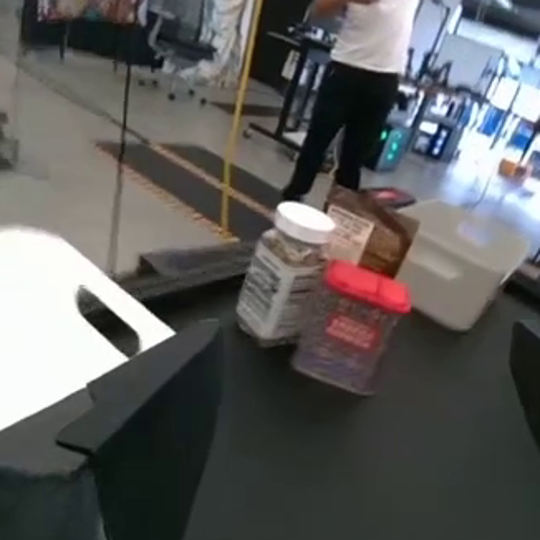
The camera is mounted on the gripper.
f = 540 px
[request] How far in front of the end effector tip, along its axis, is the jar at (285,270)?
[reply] 0.269 m
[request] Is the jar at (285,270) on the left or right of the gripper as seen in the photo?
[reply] Left
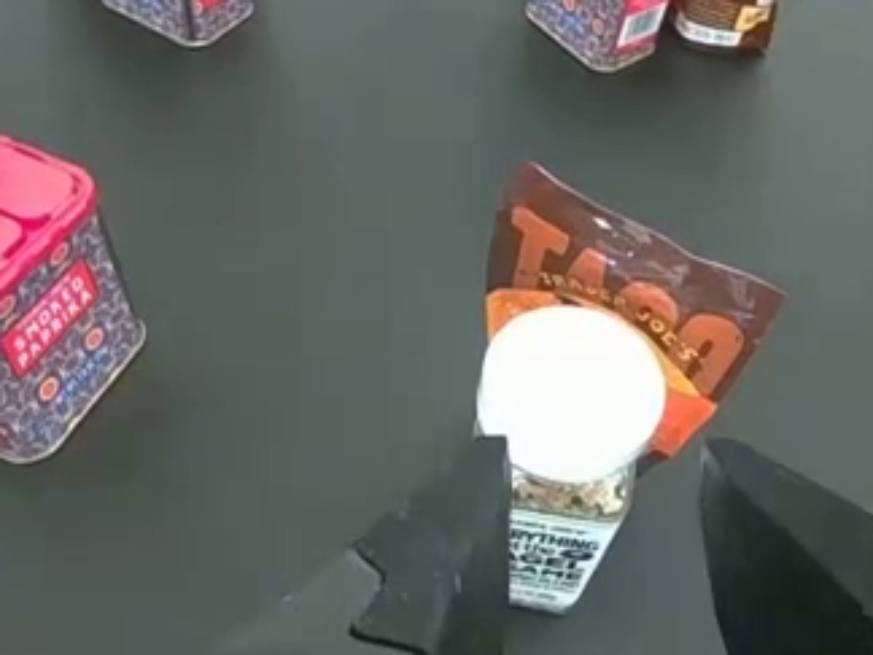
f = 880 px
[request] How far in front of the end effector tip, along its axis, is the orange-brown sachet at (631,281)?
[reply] 0.123 m
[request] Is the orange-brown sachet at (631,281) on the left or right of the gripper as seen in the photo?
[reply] Right
